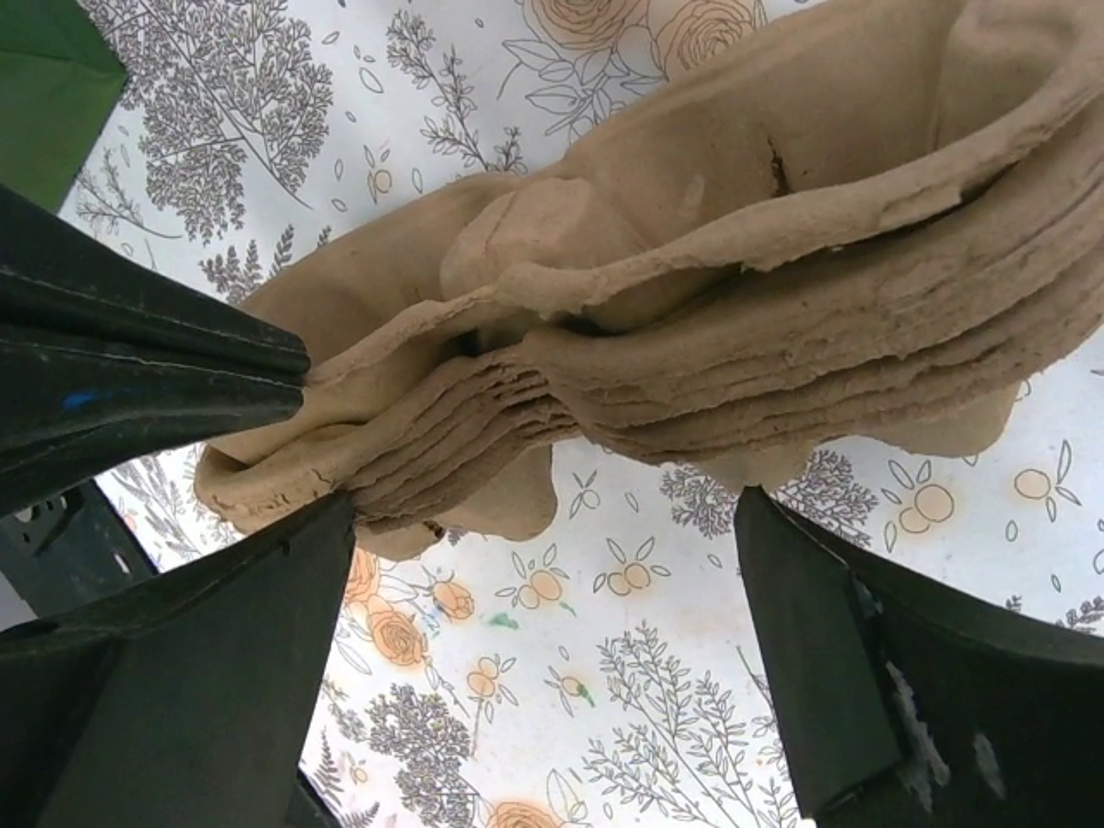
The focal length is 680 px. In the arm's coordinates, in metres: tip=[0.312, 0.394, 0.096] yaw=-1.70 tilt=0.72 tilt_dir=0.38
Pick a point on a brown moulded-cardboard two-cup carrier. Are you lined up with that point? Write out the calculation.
Brown moulded-cardboard two-cup carrier: at (837, 237)
Going straight down, the gripper lands at: (646, 422)
Offset right in the picture: about 0.055 m
Offset up in the picture: about 0.058 m
Picture right, in the arm's axes = (cos(yaw), sin(yaw)) = (cos(-1.70), sin(-1.70)) = (-0.129, -0.992)
Picture up, in the arm's axes = (-sin(yaw), cos(yaw)) = (0.992, -0.129)
Move = offset right * picture right + offset up * picture up = 0.055 * (-0.129, -0.992) + 0.058 * (0.992, -0.129) = (0.050, -0.062) m
Target = tip + move = (0.312, 0.394) + (0.050, -0.062) = (0.362, 0.332) m
Distance to move = sqrt(0.050^2 + (-0.062)^2) = 0.080 m
Lined up (within 0.02 m)? 0.080 >= 0.02, so no
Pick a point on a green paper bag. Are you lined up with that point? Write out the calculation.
Green paper bag: at (62, 78)
Going straight down, the gripper lands at: (646, 422)
Offset right in the picture: about -0.219 m
Offset up in the picture: about 0.115 m
Picture right, in the arm's axes = (cos(yaw), sin(yaw)) = (cos(-1.70), sin(-1.70)) = (-0.129, -0.992)
Picture up, in the arm's axes = (-sin(yaw), cos(yaw)) = (0.992, -0.129)
Move = offset right * picture right + offset up * picture up = -0.219 * (-0.129, -0.992) + 0.115 * (0.992, -0.129) = (0.142, 0.202) m
Target = tip + move = (0.312, 0.394) + (0.142, 0.202) = (0.454, 0.596) m
Distance to move = sqrt(0.142^2 + 0.202^2) = 0.247 m
Lined up (within 0.02 m)? 0.247 >= 0.02, so no
